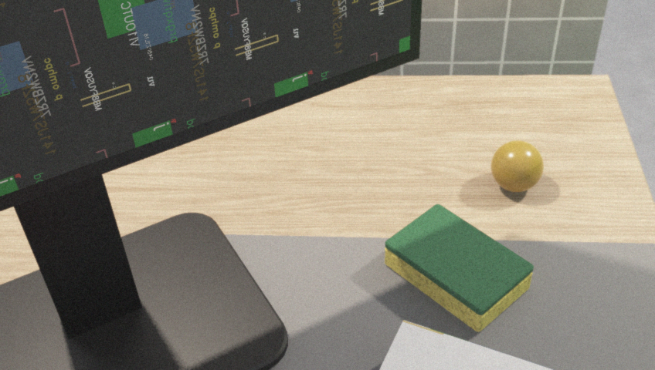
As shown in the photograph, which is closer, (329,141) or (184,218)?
(184,218)

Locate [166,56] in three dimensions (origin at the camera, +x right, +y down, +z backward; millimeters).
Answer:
(-92, -74, -467)

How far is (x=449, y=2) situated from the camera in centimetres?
85.4

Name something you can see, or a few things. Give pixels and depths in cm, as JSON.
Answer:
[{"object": "ball", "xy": [517, 166], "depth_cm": 65.7}]

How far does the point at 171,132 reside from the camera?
0.501 m

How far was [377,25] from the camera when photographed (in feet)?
1.752

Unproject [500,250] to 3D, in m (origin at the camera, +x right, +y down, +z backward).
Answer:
(0.127, 0.049, -0.602)

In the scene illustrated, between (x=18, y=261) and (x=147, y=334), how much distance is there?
0.146m

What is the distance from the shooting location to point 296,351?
0.573m

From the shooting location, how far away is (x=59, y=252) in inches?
20.69

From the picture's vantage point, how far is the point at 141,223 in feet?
2.216

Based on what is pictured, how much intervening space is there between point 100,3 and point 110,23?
1.3 centimetres

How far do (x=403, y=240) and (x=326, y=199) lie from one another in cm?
9.9

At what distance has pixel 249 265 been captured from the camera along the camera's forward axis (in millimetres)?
635

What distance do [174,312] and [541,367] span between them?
0.847ft

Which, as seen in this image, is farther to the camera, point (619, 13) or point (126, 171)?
point (619, 13)

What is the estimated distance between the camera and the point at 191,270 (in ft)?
2.033

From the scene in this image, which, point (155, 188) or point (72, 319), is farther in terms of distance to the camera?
point (155, 188)
